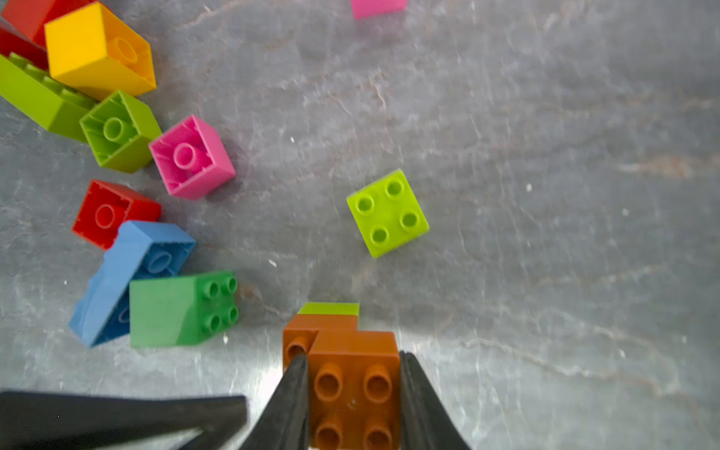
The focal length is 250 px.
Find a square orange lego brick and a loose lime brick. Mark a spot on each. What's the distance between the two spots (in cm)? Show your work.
Square orange lego brick: at (353, 389), depth ≈ 8.4 cm
Loose lime brick: at (387, 212), depth ≈ 12.6 cm
Difference across the image ≈ 5.9 cm
Depth difference = 12.6 - 8.4 = 4.2 cm
Straight-line distance = sqrt(difference across the image^2 + depth difference^2) = sqrt(5.9^2 + 4.2^2) = 7.2 cm
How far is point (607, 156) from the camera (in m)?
0.132
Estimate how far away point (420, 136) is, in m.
0.146
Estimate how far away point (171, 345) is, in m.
0.127
